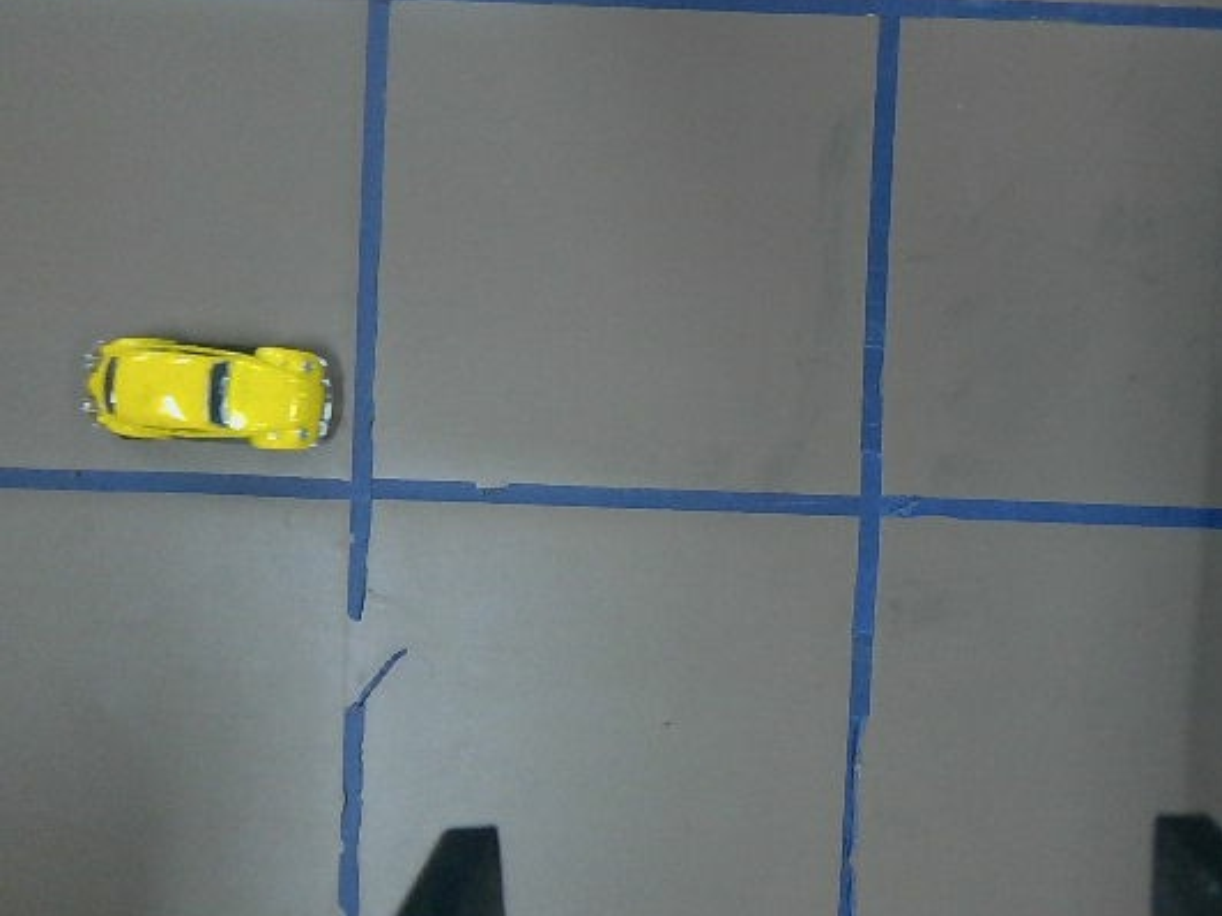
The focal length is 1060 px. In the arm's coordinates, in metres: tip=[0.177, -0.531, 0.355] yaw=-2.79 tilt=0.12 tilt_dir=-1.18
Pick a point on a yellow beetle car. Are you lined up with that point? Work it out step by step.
Yellow beetle car: at (150, 387)
Where the gripper would land: (774, 596)
Error right in the image ~ -0.286 m
Error up in the image ~ 0.105 m
Image right, in the arm's axes = (cos(yaw), sin(yaw)) = (cos(-2.79), sin(-2.79)) = (-0.939, -0.344)
Image up, in the arm's axes = (-sin(yaw), cos(yaw)) = (0.344, -0.939)
Move = error right * image right + error up * image up = -0.286 * (-0.939, -0.344) + 0.105 * (0.344, -0.939) = (0.305, 0.000) m
Goal = tip + move = (0.177, -0.531) + (0.305, 0.000) = (0.482, -0.531) m
Length of the move = sqrt(0.305**2 + 0.000**2) = 0.305 m
Lined up (within 0.02 m)? 0.305 >= 0.02, so no
